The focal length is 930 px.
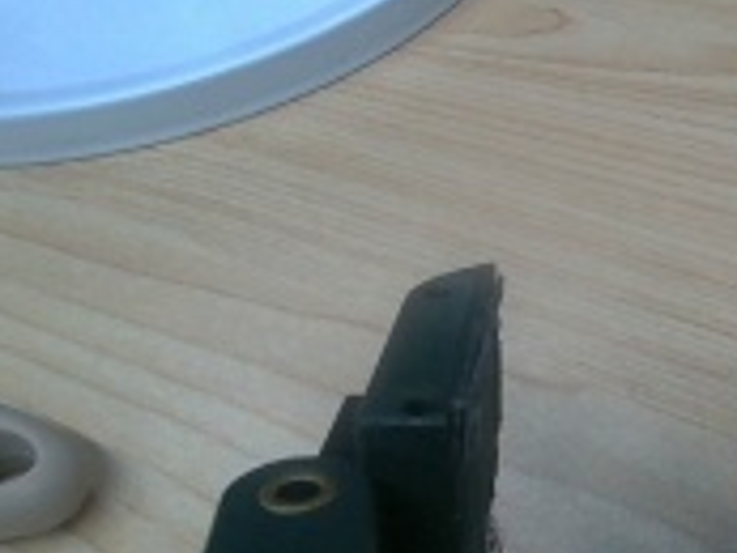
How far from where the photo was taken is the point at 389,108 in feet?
0.667

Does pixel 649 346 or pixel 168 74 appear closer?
pixel 649 346

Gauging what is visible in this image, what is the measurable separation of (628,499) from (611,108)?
3.61 inches

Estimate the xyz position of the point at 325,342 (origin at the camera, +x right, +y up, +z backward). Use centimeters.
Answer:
(-0.6, -1.1, -16.1)

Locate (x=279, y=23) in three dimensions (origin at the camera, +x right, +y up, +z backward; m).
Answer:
(-0.019, 0.056, -0.215)

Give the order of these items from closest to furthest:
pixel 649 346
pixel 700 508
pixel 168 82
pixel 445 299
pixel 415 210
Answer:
pixel 445 299 → pixel 700 508 → pixel 649 346 → pixel 415 210 → pixel 168 82

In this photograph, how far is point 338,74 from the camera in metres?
0.214

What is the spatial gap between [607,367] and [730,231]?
0.038m

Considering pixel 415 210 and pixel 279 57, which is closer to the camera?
pixel 415 210

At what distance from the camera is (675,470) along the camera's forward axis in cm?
12.9

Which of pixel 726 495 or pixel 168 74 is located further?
pixel 168 74

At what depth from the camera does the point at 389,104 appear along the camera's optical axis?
0.205 m

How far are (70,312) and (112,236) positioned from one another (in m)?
0.020

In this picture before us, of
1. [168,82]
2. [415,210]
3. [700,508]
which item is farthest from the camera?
[168,82]

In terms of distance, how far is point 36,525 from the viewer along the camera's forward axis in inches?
5.53

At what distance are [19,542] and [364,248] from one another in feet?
0.239

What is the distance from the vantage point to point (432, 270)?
16.7cm

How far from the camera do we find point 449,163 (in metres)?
0.187

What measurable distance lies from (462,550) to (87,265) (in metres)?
0.129

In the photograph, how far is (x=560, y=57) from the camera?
0.670 ft

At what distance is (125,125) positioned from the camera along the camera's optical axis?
8.20 inches

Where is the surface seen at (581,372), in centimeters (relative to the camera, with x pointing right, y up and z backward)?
(3.4, -1.5, -14.4)

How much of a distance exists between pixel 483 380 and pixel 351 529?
0.023 meters
